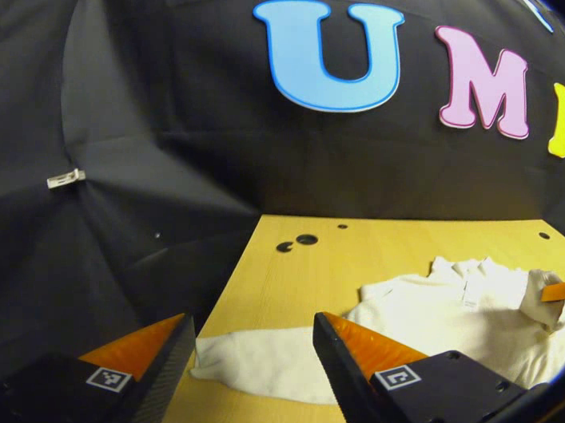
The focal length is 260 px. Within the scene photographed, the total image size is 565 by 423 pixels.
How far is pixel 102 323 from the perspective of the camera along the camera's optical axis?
1.546 feet

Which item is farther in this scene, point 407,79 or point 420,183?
point 420,183

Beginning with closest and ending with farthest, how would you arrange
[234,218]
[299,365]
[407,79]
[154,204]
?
[299,365] < [407,79] < [154,204] < [234,218]

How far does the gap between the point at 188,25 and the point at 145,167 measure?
42.0cm

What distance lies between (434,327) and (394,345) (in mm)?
308

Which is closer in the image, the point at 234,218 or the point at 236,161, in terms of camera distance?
the point at 236,161

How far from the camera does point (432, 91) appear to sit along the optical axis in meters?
0.461

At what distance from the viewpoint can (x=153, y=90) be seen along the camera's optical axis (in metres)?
0.507

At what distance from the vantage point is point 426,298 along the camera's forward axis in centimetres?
37.5

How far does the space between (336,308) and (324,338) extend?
0.316 m

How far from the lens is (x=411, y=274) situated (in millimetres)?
457

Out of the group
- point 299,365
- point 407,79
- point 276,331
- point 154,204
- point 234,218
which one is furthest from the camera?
point 234,218

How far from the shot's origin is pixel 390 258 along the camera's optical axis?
1.781 feet

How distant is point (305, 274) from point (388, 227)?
329 millimetres

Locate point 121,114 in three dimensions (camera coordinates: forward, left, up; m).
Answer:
(0.499, 0.391, 0.274)

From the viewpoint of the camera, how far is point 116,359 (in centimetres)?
7.4

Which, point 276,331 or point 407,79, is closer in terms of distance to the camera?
point 276,331

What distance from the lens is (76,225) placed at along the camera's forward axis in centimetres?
46.8

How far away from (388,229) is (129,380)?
27.92 inches

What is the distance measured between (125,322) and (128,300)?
7.3 centimetres

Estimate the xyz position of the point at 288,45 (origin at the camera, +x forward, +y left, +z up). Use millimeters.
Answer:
(436, -25, 398)

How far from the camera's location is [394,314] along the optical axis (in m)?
0.354

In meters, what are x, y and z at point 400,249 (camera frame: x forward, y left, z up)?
(0.574, -0.291, -0.106)
